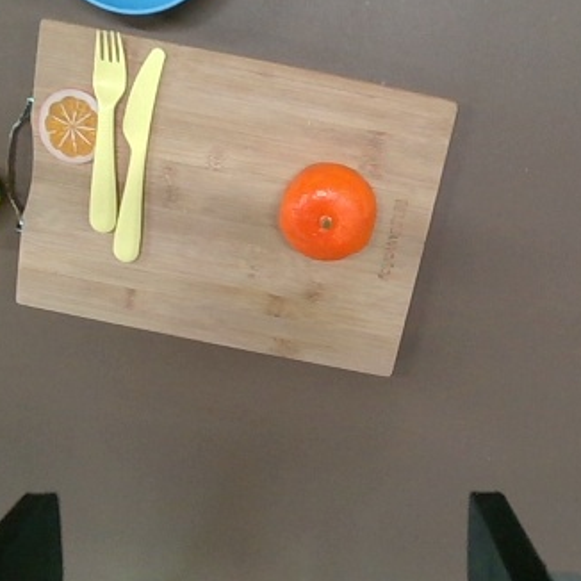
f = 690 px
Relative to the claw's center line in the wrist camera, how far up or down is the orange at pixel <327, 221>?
Roughly 5.0 cm up.

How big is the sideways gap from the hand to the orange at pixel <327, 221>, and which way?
I'd say 2.2 cm to the right.

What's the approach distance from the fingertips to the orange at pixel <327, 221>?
Around 34.2 cm to go.

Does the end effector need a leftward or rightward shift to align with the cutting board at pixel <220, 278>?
The cutting board at pixel <220, 278>? left.

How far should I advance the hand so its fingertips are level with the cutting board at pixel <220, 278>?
41.3 cm forward.

